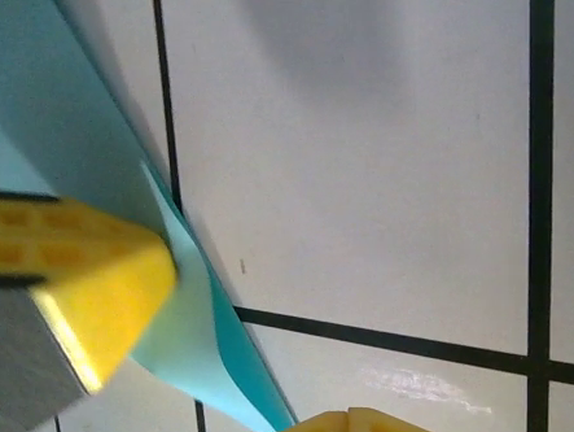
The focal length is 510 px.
[request] I want to know how far the spot at (316, 173) is from the camera.
[reply] Approx. 117 mm.
[request] Of the spot at (570, 282) and the spot at (9, 110), which sits deeper in the scene?
[reply] The spot at (9, 110).
[request] Compared with the spot at (1, 59), is the spot at (434, 376) closer to the camera? Write 1 for yes and 0 for no.
[reply] 1
[request] Checking: how far is the spot at (31, 299) from my camera right now?
[reply] Approx. 118 mm.
